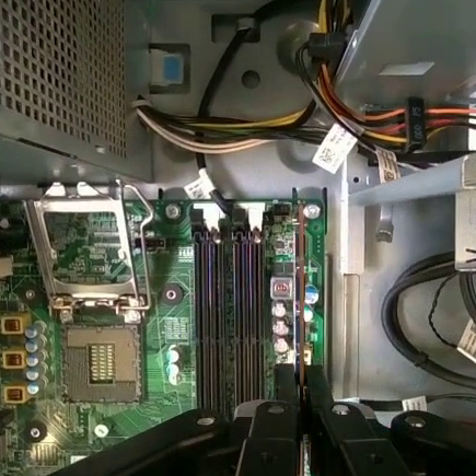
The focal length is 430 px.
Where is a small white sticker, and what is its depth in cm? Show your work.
Location: (338, 143)
Edges: (321, 167), (347, 130)
Size in the image = sqrt((347 - 321)^2 + (167 - 130)^2) = 45 px
Actual size ≈ 2.0 cm
Distance = focal length * actual size / size in the image = 430 * 2.0 / 45 = 19.1 cm
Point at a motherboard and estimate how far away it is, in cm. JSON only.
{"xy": [34, 382], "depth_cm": 22.6}
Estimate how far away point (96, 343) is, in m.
0.228
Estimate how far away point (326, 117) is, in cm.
22.8
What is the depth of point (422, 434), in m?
0.104
